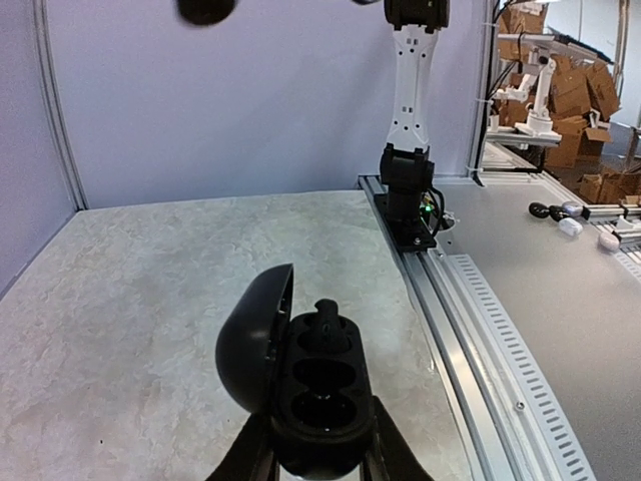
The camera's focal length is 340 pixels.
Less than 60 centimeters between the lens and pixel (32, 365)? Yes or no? yes
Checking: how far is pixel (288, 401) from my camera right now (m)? 0.068
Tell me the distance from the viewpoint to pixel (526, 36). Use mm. 643
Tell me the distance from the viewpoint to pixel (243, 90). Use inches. 26.4
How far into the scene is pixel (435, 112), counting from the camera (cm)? 71.8
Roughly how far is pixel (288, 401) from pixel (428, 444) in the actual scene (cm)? 28.0
